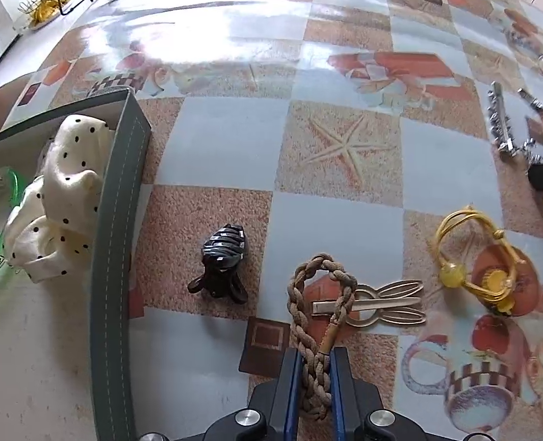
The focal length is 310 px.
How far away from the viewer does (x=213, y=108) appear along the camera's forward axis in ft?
0.595

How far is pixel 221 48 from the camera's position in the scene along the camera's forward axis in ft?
0.670

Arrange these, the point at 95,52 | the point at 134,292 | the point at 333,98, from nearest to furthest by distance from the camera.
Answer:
1. the point at 134,292
2. the point at 333,98
3. the point at 95,52

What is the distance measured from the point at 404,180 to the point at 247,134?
89 millimetres

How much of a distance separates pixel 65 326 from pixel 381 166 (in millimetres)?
189

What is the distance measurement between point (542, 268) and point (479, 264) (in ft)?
0.172

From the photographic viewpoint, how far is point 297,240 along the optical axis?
0.486 feet

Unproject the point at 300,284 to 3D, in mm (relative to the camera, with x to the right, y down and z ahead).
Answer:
(12, 27, 132)

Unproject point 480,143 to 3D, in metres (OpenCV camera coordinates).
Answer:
(0.132, -0.057, 0.169)

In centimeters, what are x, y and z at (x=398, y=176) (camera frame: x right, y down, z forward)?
(6.7, -2.6, 15.9)

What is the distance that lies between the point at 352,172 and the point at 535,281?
12.7 centimetres

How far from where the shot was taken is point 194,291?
0.133 metres

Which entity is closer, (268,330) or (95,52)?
(268,330)

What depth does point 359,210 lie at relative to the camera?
15.3cm

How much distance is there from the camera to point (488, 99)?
0.607ft

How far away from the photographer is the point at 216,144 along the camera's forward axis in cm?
17.1

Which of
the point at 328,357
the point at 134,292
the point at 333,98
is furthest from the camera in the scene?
the point at 333,98

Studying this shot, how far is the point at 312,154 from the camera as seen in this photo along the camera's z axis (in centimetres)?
16.6

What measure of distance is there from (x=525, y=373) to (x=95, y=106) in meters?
0.281

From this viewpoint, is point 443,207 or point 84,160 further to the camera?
point 443,207

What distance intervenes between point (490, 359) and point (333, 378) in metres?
0.097

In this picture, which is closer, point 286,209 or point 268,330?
point 268,330

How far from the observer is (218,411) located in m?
0.121
